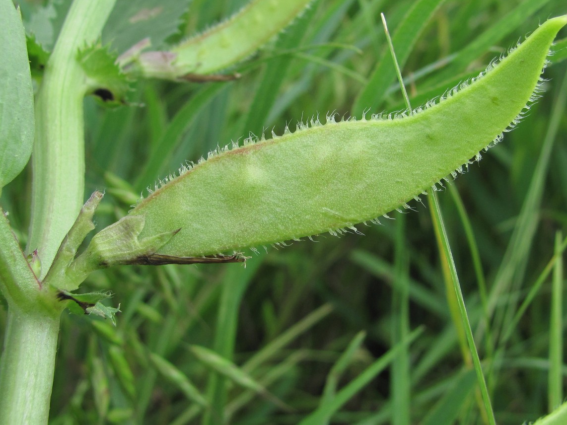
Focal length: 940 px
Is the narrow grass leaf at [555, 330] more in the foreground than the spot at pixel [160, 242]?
No
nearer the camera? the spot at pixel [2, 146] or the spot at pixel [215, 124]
spot at pixel [2, 146]
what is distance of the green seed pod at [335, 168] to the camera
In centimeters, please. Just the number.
9.6
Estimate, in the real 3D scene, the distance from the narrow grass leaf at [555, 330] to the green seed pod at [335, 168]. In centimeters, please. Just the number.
4.7
